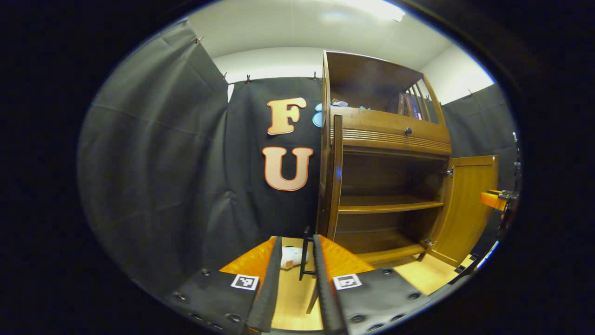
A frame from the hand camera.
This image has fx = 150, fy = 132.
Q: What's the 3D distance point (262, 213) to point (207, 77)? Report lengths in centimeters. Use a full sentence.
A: Between point (262, 213) and point (207, 77), the distance is 114.1 centimeters.
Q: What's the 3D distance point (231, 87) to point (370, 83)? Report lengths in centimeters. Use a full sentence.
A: Between point (231, 87) and point (370, 83), the distance is 112.2 centimeters.
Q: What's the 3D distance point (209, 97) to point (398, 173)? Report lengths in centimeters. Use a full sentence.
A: Between point (209, 97) and point (398, 173), the distance is 131.7 centimeters.
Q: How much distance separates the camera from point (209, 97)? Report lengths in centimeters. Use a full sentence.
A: Point (209, 97) sits 73.9 centimeters from the camera.
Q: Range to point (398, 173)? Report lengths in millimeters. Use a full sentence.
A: Point (398, 173) sits 751 millimeters from the camera.
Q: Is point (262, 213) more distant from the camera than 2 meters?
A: No.
